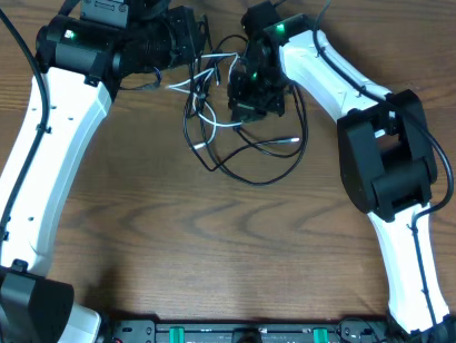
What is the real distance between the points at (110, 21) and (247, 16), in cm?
35.5
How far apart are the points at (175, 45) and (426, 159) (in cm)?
32.3
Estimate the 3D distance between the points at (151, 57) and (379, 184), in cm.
29.8
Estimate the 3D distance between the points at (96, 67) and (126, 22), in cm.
7.8
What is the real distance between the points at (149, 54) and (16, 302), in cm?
30.5
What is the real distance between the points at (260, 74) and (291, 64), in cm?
14.0
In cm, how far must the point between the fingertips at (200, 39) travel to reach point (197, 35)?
2.3
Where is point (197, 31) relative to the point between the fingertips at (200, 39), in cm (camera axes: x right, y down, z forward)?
-0.4, -0.6, -2.4
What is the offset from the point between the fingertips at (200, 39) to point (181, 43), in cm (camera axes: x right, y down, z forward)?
-2.2, 2.5, -9.9
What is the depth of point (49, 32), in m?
0.475
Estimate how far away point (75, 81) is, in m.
0.458
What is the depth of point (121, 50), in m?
0.479
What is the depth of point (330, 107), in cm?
63.5
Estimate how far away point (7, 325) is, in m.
0.451
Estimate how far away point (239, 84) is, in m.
0.869
